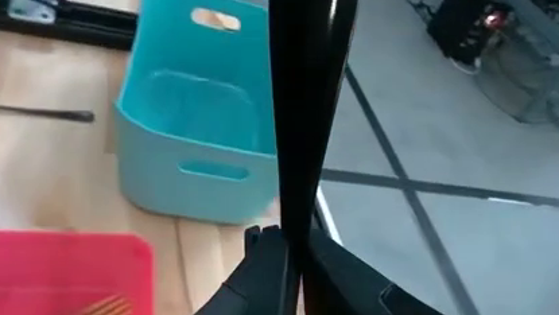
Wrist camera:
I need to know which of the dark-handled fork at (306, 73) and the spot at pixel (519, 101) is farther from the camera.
the spot at pixel (519, 101)
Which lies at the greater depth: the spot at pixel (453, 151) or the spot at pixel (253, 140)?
the spot at pixel (453, 151)
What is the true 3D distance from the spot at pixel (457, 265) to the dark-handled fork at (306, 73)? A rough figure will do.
roughly 194cm
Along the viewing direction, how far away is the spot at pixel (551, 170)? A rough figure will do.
roughly 276cm
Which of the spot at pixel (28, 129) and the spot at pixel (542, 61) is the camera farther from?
the spot at pixel (542, 61)
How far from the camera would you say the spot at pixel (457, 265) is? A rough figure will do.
roughly 183cm
